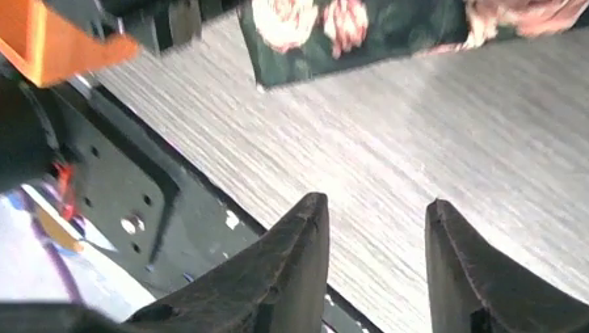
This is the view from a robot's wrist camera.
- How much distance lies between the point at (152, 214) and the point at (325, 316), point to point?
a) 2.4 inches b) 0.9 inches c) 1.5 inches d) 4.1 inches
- d) 4.1 inches
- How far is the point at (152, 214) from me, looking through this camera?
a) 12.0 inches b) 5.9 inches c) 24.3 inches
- a) 12.0 inches
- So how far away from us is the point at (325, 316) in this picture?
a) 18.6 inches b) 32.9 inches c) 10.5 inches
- c) 10.5 inches
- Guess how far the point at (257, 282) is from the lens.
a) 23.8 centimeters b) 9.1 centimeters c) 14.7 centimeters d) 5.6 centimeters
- b) 9.1 centimeters
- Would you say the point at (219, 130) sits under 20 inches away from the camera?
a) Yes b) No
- a) Yes
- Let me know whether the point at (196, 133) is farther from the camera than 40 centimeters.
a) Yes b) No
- b) No
